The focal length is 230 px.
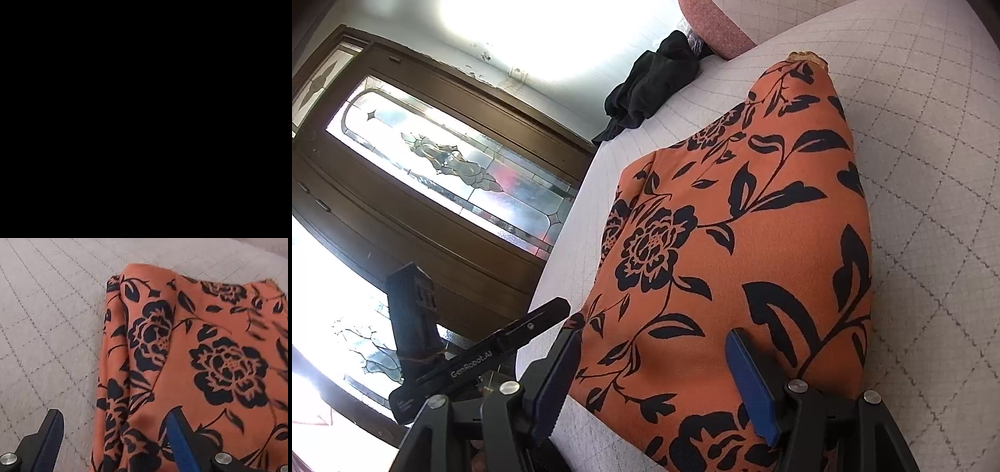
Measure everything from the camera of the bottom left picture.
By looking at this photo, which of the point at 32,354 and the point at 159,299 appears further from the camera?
the point at 159,299

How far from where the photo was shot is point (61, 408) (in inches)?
7.15

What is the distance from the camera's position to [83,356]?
219mm

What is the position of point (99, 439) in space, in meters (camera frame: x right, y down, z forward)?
(-0.032, 0.064, 0.165)

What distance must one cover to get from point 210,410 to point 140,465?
77 millimetres

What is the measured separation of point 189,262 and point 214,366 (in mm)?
241

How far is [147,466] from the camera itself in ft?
0.488

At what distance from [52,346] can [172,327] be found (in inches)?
4.89

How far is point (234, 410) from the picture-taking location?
193 millimetres

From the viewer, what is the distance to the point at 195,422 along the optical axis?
18.1 centimetres

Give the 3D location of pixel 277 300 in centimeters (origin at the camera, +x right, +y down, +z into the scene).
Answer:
(21.5, -8.4, 31.9)

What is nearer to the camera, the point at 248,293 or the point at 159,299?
the point at 159,299

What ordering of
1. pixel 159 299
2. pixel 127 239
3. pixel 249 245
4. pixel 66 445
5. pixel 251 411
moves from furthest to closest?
1. pixel 249 245
2. pixel 127 239
3. pixel 159 299
4. pixel 251 411
5. pixel 66 445

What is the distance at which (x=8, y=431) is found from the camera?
158 millimetres

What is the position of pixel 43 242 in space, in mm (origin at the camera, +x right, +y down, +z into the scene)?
(-175, -205, 356)

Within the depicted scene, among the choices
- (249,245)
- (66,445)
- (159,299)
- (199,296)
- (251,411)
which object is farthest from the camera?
(249,245)

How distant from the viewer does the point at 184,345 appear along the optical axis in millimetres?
229

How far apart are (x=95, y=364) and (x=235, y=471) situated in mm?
170

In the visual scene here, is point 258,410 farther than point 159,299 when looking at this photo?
No

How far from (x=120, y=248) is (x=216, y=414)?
31.5 cm

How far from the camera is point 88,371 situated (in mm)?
210

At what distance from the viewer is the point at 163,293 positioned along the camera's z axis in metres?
0.253

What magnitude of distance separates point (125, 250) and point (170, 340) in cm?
22.5
